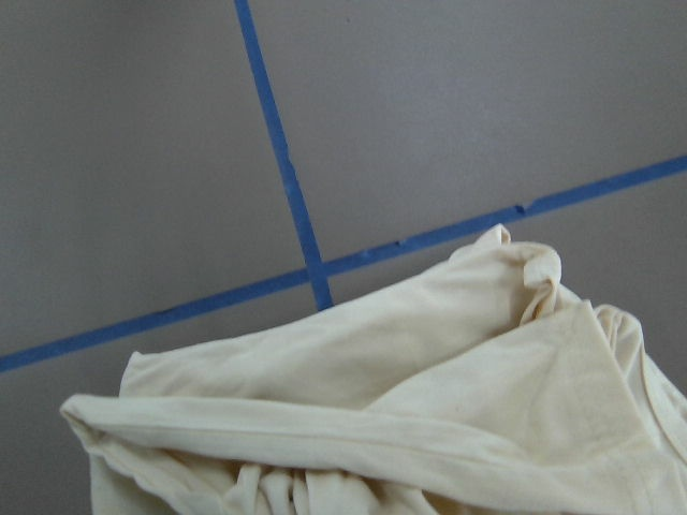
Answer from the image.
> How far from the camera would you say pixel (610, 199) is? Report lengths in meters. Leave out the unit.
0.294
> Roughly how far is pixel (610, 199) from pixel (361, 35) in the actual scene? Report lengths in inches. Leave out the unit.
8.1
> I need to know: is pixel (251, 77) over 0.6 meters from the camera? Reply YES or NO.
NO
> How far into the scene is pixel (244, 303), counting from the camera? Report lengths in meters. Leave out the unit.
0.299
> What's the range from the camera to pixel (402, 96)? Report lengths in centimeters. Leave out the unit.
33.9
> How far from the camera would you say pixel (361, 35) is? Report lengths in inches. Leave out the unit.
14.2
